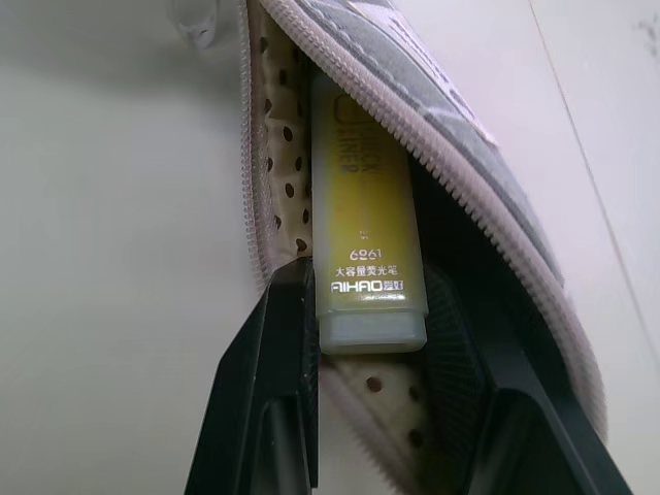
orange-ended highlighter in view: no
point <388, 258> depth: 8.5cm
